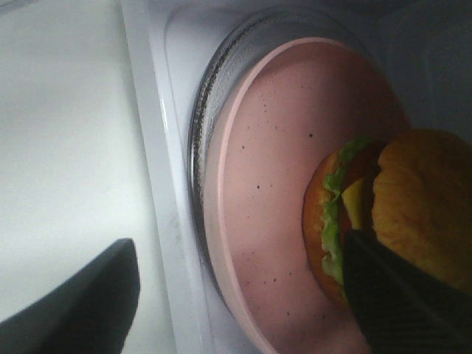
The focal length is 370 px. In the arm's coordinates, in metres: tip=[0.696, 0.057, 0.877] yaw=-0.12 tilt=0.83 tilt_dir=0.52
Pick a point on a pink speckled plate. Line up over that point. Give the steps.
Pink speckled plate: at (280, 147)
Going straight down, the gripper lands at: (90, 234)
Offset right in the image ≈ 0.095 m
Offset up in the image ≈ 0.053 m
Image right, in the arm's axes = (cos(yaw), sin(yaw)) = (cos(-0.12), sin(-0.12)) = (0.993, -0.120)
Image up, in the arm's axes = (-sin(yaw), cos(yaw)) = (0.120, 0.993)
Move = offset right * image right + offset up * image up = 0.095 * (0.993, -0.120) + 0.053 * (0.120, 0.993) = (0.101, 0.041) m
Target = tip + move = (0.696, 0.057) + (0.101, 0.041) = (0.797, 0.098) m
Distance to move = sqrt(0.101^2 + 0.041^2) = 0.109 m
Lined up before moving (within 0.02 m)? 0.109 >= 0.02, so no
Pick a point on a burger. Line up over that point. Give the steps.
Burger: at (402, 214)
Going straight down, the gripper lands at: (90, 234)
Offset right in the image ≈ 0.108 m
Offset up in the image ≈ 0.012 m
Image right, in the arm's axes = (cos(yaw), sin(yaw)) = (cos(-0.12), sin(-0.12)) = (0.993, -0.120)
Image up, in the arm's axes = (-sin(yaw), cos(yaw)) = (0.120, 0.993)
Move = offset right * image right + offset up * image up = 0.108 * (0.993, -0.120) + 0.012 * (0.120, 0.993) = (0.109, -0.001) m
Target = tip + move = (0.696, 0.057) + (0.109, -0.001) = (0.805, 0.056) m
Distance to move = sqrt(0.109^2 + (-0.001)^2) = 0.109 m
Lined up before moving (within 0.02 m)? 0.109 >= 0.02, so no
